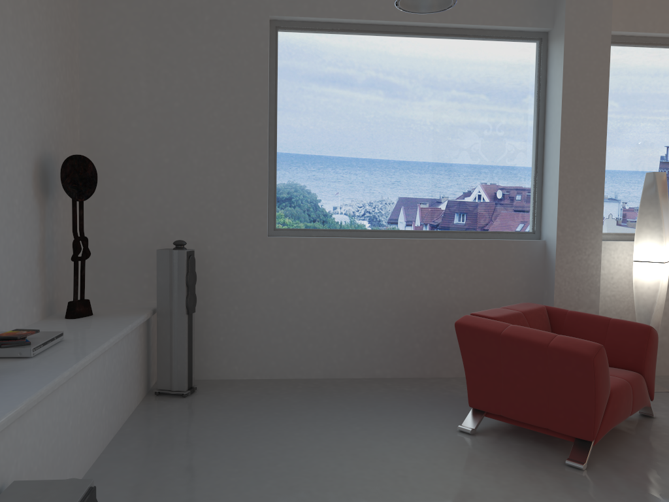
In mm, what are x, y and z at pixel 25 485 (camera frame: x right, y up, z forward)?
(-1141, -868, 2142)

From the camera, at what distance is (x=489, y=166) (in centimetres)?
508

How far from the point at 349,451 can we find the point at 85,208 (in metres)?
2.89

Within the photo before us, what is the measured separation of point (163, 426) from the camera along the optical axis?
3.77 meters

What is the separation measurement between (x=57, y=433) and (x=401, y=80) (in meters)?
3.74

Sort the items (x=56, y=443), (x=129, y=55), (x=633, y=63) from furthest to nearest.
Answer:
1. (x=633, y=63)
2. (x=129, y=55)
3. (x=56, y=443)

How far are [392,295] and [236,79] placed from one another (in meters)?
2.21

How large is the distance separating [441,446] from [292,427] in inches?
37.9

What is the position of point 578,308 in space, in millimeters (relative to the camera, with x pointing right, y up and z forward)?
(2058, -488, 4886)

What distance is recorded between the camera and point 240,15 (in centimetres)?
469

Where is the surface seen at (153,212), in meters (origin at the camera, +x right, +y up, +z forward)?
(-1.48, 0.31, 4.73)

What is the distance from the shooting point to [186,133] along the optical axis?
471 cm

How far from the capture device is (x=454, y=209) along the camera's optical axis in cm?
507

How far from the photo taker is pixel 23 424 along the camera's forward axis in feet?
7.64

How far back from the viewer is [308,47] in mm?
4879

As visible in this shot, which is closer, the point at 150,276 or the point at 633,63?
the point at 150,276

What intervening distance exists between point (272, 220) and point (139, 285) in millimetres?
1209

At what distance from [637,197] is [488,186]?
4.55 ft

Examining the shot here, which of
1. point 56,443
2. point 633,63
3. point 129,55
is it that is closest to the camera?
point 56,443

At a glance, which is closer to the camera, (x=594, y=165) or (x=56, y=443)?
(x=56, y=443)

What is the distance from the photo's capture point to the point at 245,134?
187 inches

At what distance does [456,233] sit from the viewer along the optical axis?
16.6 feet

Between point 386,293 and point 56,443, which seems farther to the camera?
point 386,293
